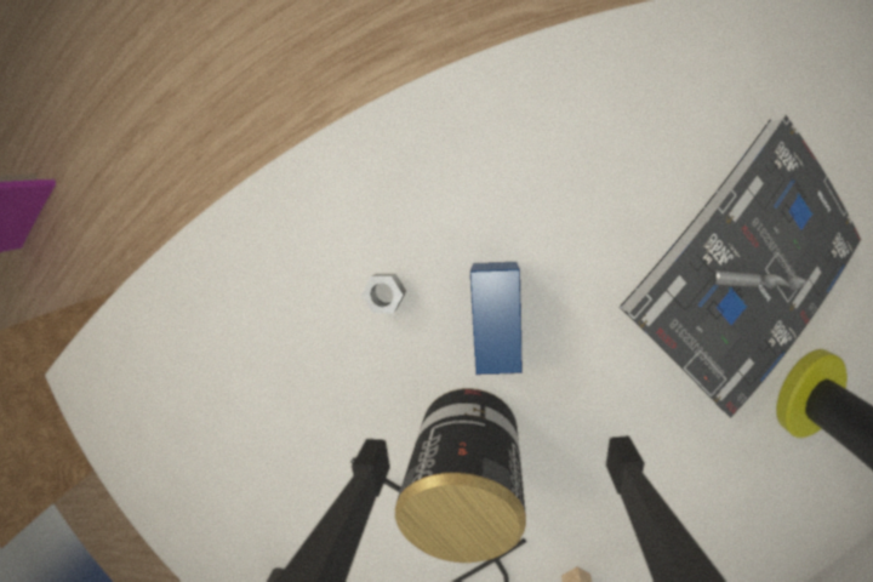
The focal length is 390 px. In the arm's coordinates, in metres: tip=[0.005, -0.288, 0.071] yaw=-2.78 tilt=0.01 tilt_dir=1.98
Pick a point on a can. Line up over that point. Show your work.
Can: at (463, 480)
Spot straight below the gripper: (496, 357)
Error right in the picture: about -0.017 m
Error up in the picture: about -0.041 m
Picture right, in the arm's axes = (cos(yaw), sin(yaw)) = (cos(-2.78), sin(-2.78)) = (-0.935, -0.354)
Picture up, in the arm's axes = (-sin(yaw), cos(yaw)) = (0.354, -0.935)
Move = error right * picture right + error up * picture up = -0.017 * (-0.935, -0.354) + (-0.041) * (0.354, -0.935) = (0.001, 0.044) m
Goal = tip + move = (0.005, -0.288) + (0.001, 0.044) = (0.006, -0.244) m
Distance to move = sqrt(0.001^2 + 0.044^2) = 0.044 m
Lined up before moving (within 0.02 m)? 0.044 >= 0.02, so no
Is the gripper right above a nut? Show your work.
Nut: at (374, 297)
Spot straight below the gripper: (496, 357)
Error right in the picture: about -0.085 m
Error up in the picture: about 0.032 m
Picture right, in the arm's axes = (cos(yaw), sin(yaw)) = (cos(-2.78), sin(-2.78)) = (-0.935, -0.354)
Picture up, in the arm's axes = (-sin(yaw), cos(yaw)) = (0.354, -0.935)
Move = error right * picture right + error up * picture up = -0.085 * (-0.935, -0.354) + 0.032 * (0.354, -0.935) = (0.091, 0.000) m
Goal = tip + move = (0.005, -0.288) + (0.091, 0.000) = (0.096, -0.288) m
Distance to move = sqrt(0.091^2 + 0.000^2) = 0.091 m
Lined up (within 0.02 m)? 0.091 >= 0.02, so no
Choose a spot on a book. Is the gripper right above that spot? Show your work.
Book: at (751, 234)
Spot straight below the gripper: (496, 357)
Error right in the picture: about 0.186 m
Error up in the picture: about 0.079 m
Picture right, in the arm's axes = (cos(yaw), sin(yaw)) = (cos(-2.78), sin(-2.78)) = (-0.935, -0.354)
Picture up, in the arm's axes = (-sin(yaw), cos(yaw)) = (0.354, -0.935)
Move = error right * picture right + error up * picture up = 0.186 * (-0.935, -0.354) + 0.079 * (0.354, -0.935) = (-0.146, -0.140) m
Goal = tip + move = (0.005, -0.288) + (-0.146, -0.140) = (-0.141, -0.428) m
Distance to move = sqrt((-0.146)^2 + (-0.140)^2) = 0.202 m
Lined up (within 0.02 m)? 0.202 >= 0.02, so no
